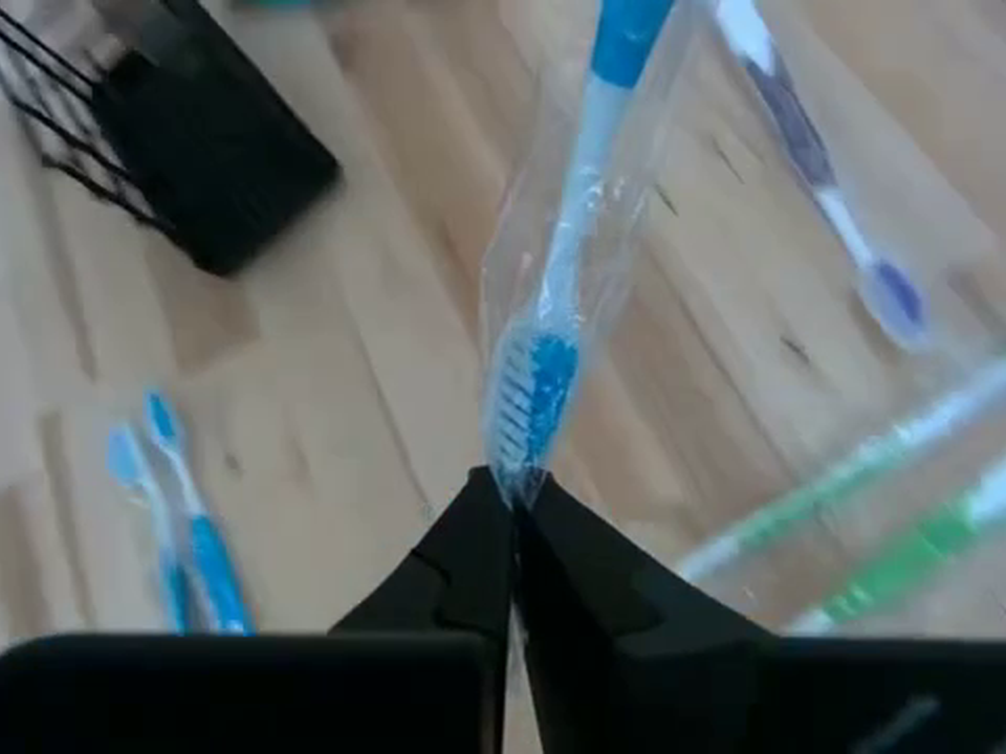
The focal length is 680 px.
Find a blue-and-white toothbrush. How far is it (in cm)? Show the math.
Location: (124, 459)
Endpoints: (115, 428), (188, 614)
Span in the image = sqrt((188 - 115)^2 + (614 - 428)^2) = 200 px
Real span ≈ 9.1 cm
Distance from the camera = focal length * real span / span in the image = 680 * 9.1 / 200 = 30.9 cm
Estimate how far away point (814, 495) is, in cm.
22.5
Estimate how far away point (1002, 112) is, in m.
0.24
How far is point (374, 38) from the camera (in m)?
0.34
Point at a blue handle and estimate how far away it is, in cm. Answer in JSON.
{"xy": [619, 45], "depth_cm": 9.3}
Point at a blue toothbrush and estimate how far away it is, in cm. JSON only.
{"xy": [535, 369], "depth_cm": 9.8}
